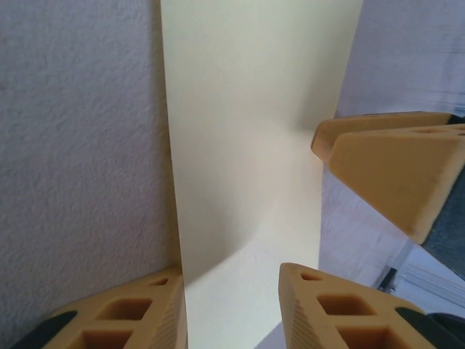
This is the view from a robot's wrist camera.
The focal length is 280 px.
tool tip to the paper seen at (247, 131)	1.9 in
